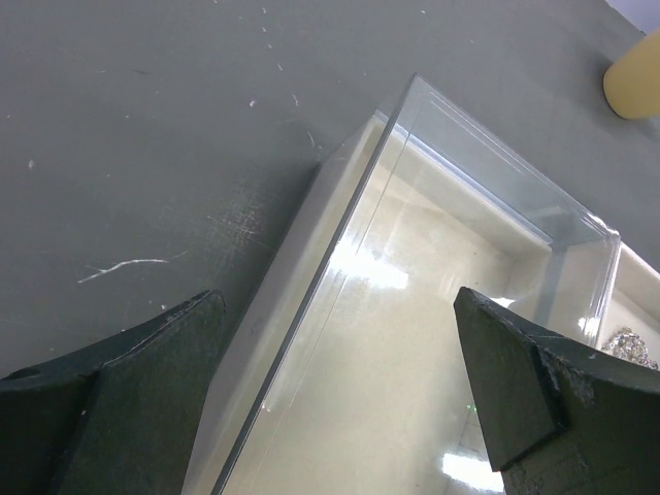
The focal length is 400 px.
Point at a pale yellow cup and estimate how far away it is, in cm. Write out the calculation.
Location: (631, 83)
Edge pixels: (631, 48), (631, 118)
Size in pixels = 118 - 48 = 70 px
True size ≈ 6.4 cm
Distance from the camera = focal length · true size / size in pixels = 400 · 6.4 / 70 = 36.6 cm
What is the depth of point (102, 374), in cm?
7.6
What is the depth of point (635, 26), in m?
0.451
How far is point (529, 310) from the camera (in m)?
0.237
